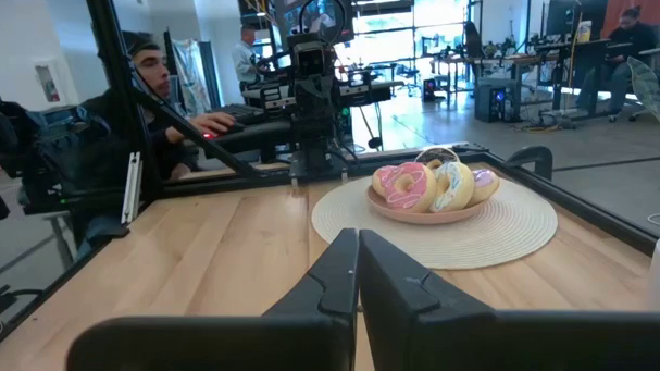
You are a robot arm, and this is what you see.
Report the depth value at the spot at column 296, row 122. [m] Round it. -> 0.71
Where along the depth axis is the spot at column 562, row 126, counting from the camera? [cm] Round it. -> 410
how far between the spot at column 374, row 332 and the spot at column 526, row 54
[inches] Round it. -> 210
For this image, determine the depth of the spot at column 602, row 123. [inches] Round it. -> 160
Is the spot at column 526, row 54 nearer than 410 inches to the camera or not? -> Yep
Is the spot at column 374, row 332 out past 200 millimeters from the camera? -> Nope
